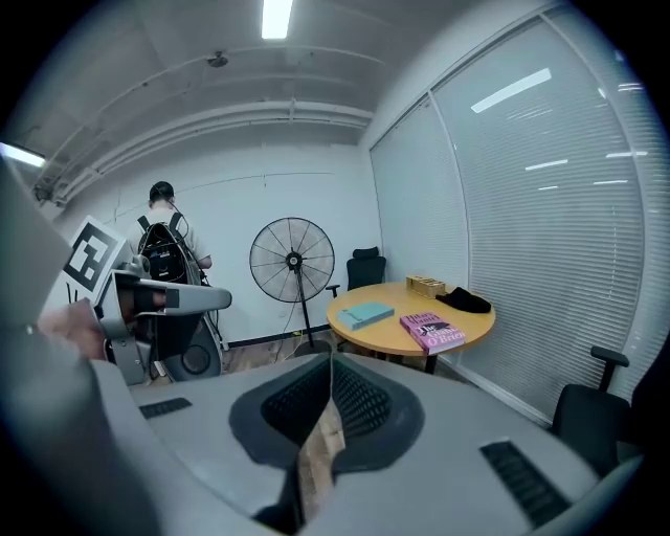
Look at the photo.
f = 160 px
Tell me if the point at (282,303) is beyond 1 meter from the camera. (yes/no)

yes

